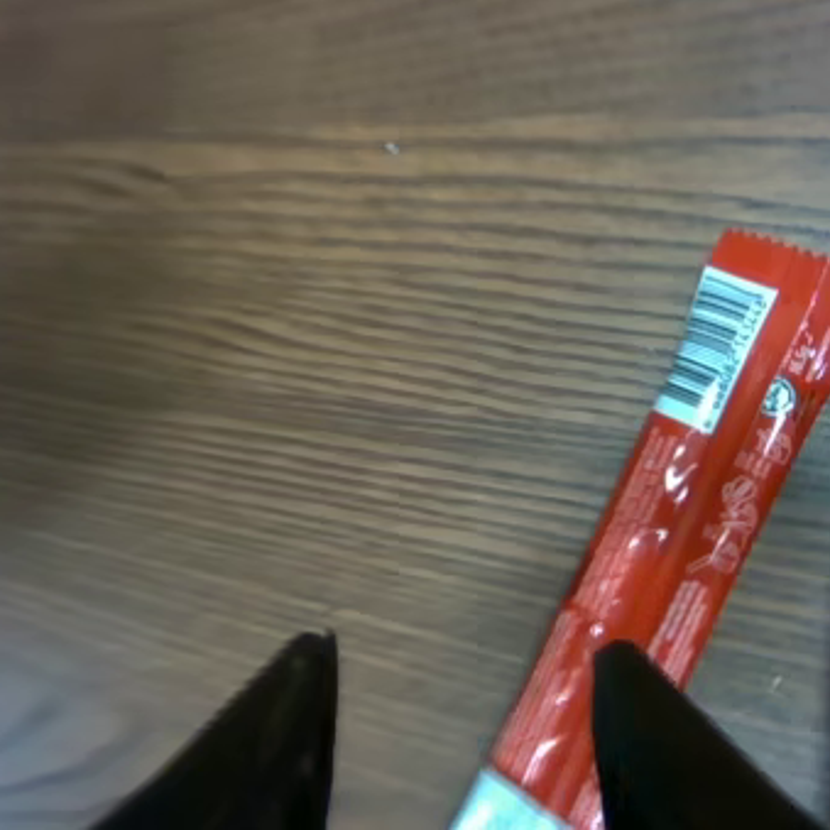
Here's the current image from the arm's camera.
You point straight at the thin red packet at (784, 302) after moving 0.063 m to the right and 0.020 m up.
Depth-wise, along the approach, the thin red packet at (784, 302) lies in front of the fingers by 0.081 m.
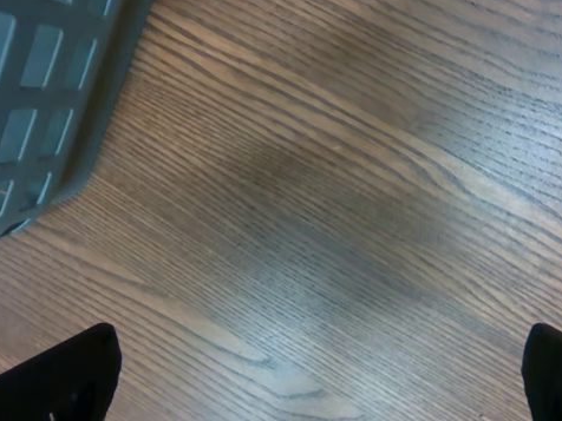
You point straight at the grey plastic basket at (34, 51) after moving 0.118 m to the left and 0.062 m up.
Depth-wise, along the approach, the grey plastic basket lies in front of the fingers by 0.102 m.
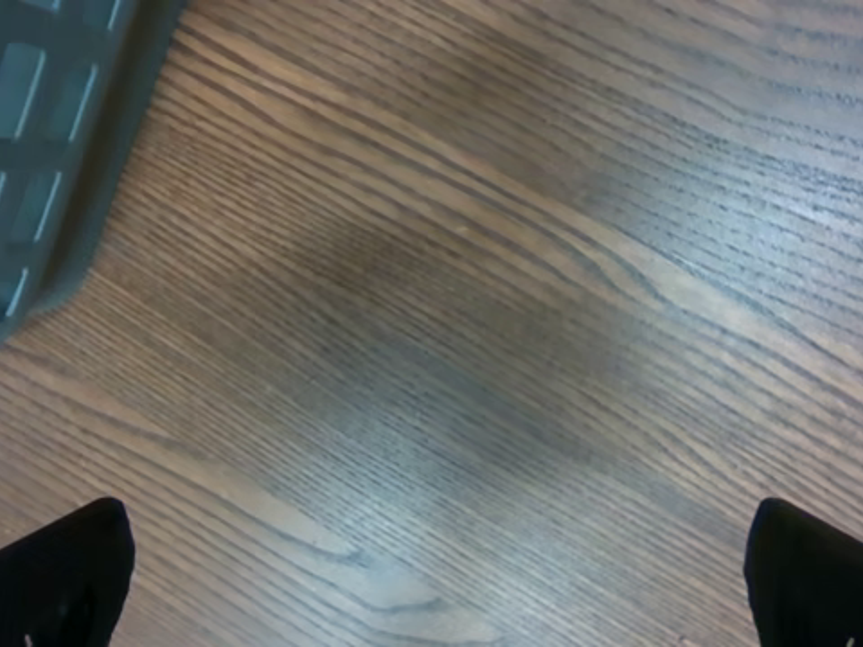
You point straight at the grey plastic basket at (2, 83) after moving 0.119 m to the left and 0.062 m up.
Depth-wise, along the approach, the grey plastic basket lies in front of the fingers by 0.103 m.
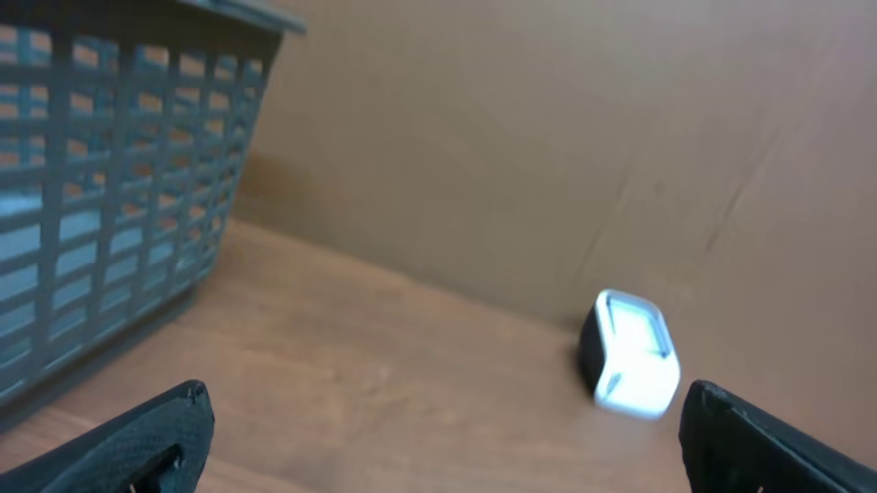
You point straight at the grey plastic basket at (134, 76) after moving 0.167 m to the left and 0.051 m up.
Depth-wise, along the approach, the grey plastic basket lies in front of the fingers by 0.187 m.
